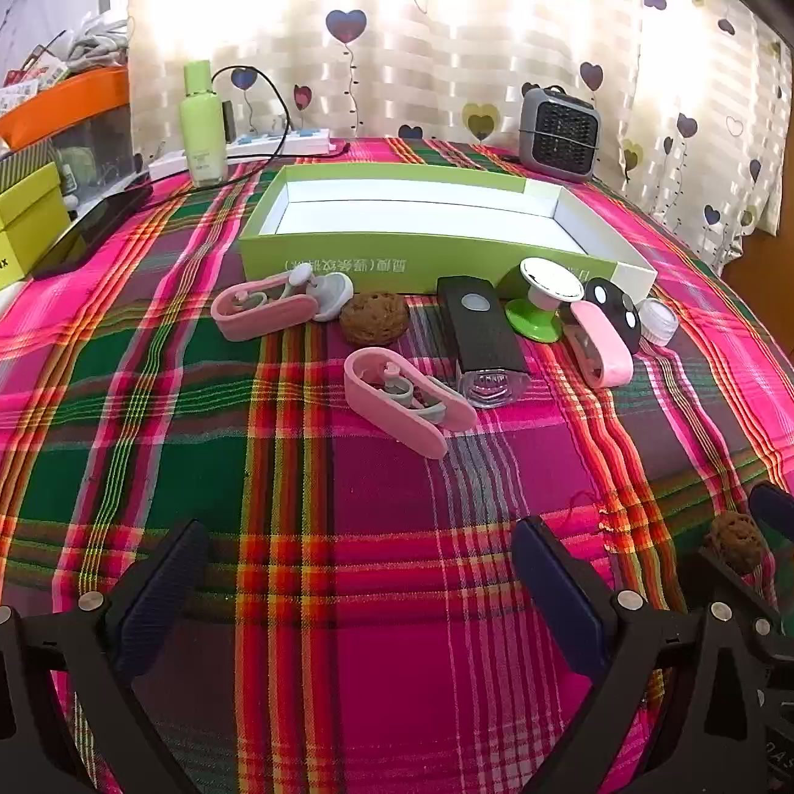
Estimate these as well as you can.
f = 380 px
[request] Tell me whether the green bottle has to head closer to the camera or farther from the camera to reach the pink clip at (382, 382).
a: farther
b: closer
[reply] b
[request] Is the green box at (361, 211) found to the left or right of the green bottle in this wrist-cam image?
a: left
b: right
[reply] b
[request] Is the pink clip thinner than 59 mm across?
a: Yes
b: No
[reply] a
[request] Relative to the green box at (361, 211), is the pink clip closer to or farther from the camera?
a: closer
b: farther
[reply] a
